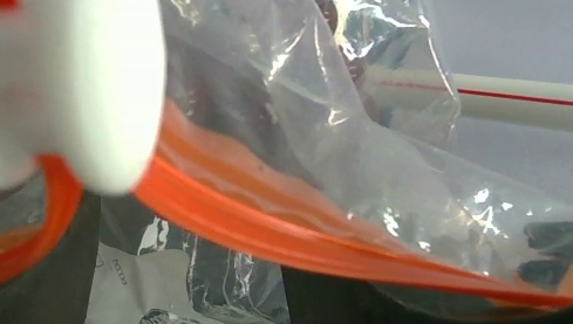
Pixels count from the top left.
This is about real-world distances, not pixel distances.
Now find how far pixel 38,268 is from pixel 48,288.
=> 9 millimeters
Distance from pixel 567,100 to pixel 509,122?
=> 32 millimeters
Who is nearer to the camera, pixel 48,288 or pixel 489,71?
=> pixel 48,288
Between pixel 560,142 and pixel 519,23, what's the distance?
=> 132 millimeters
What's the depth of pixel 38,268 in this frame?
=> 85 millimeters
Find the depth of pixel 519,23.
=> 586 millimeters
